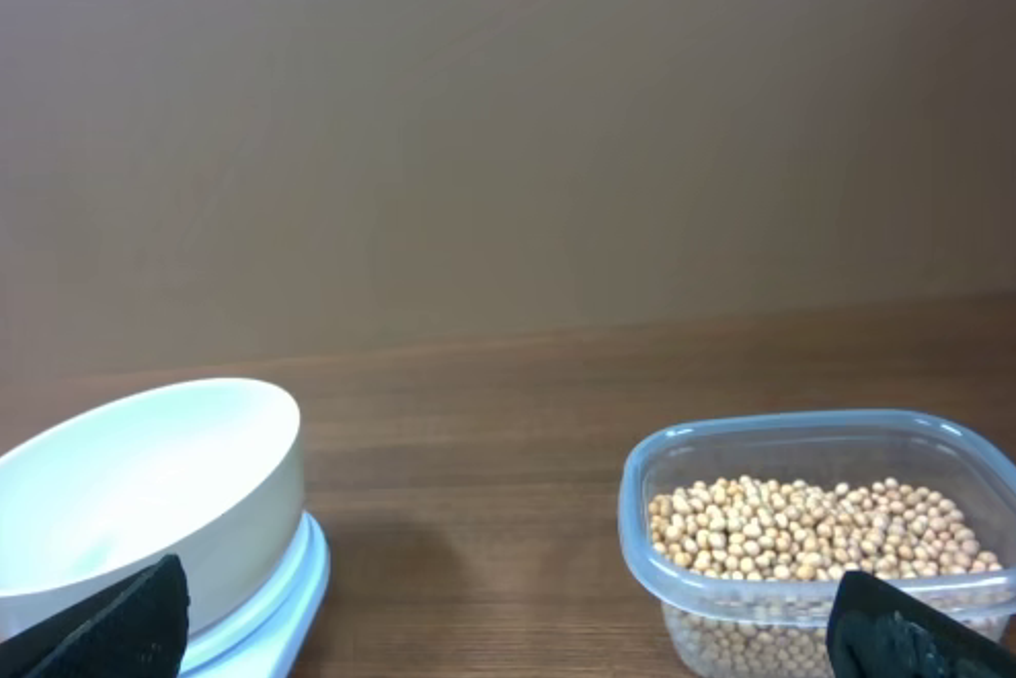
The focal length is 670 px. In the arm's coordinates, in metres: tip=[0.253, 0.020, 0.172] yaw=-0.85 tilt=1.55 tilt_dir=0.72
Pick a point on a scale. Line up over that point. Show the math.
Scale: pixel (241, 654)
Spot straight below the gripper: below the image
Error right in the image ≈ -0.150 m
Error up in the image ≈ 0.143 m
Image right, in the arm's axes = (cos(yaw), sin(yaw)) = (cos(-0.85), sin(-0.85)) = (0.660, -0.751)
Image up, in the arm's axes = (-sin(yaw), cos(yaw)) = (0.751, 0.660)
Move = error right × image right + error up × image up = -0.150 × (0.660, -0.751) + 0.143 × (0.751, 0.660) = (0.008, 0.207) m
Target = tip + move = (0.253, 0.020) + (0.008, 0.207) = (0.261, 0.227) m
Length of the move = √(0.008² + 0.207²) = 0.207 m
Lined up before the move (within 0.02 m)? 0.207 ≥ 0.02, so no
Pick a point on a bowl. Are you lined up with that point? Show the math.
Bowl: pixel (159, 477)
Spot straight below the gripper: below the image
Error right in the image ≈ -0.229 m
Error up in the image ≈ 0.247 m
Image right, in the arm's axes = (cos(yaw), sin(yaw)) = (cos(-0.85), sin(-0.85)) = (0.660, -0.751)
Image up, in the arm's axes = (-sin(yaw), cos(yaw)) = (0.751, 0.660)
Move = error right × image right + error up × image up = -0.229 × (0.660, -0.751) + 0.247 × (0.751, 0.660) = (0.034, 0.335) m
Target = tip + move = (0.253, 0.020) + (0.034, 0.335) = (0.287, 0.355) m
Length of the move = √(0.034² + 0.335²) = 0.337 m
Lined up (within 0.02 m)? 0.337 ≥ 0.02, so no
